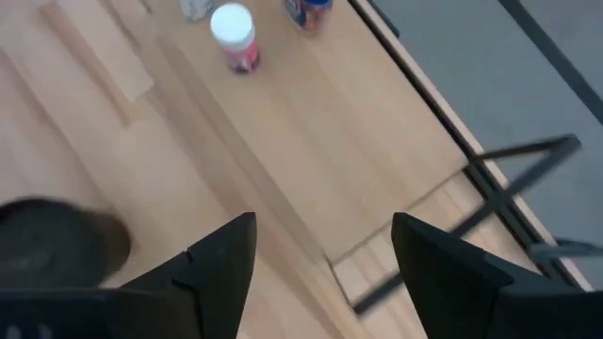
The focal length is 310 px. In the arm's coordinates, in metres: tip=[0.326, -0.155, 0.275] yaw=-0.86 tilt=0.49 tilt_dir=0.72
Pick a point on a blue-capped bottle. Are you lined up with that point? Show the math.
Blue-capped bottle: at (302, 14)
Where the gripper would land: (310, 215)
Error right in the picture ≈ -0.009 m
Error up in the picture ≈ 0.209 m
Picture right, in the arm's axes = (cos(yaw), sin(yaw)) = (cos(-0.86), sin(-0.86)) = (0.652, -0.758)
Picture up, in the arm's axes = (-sin(yaw), cos(yaw)) = (0.758, 0.652)
Move = error right × picture right + error up × picture up = -0.009 × (0.652, -0.758) + 0.209 × (0.758, 0.652) = (0.153, 0.143) m
Goal = tip + move = (0.326, -0.155) + (0.153, 0.143) = (0.479, -0.012) m
Distance to move = √(0.153² + 0.143²) = 0.209 m
Lined up (within 0.02 m)? 0.209 ≥ 0.02, so no
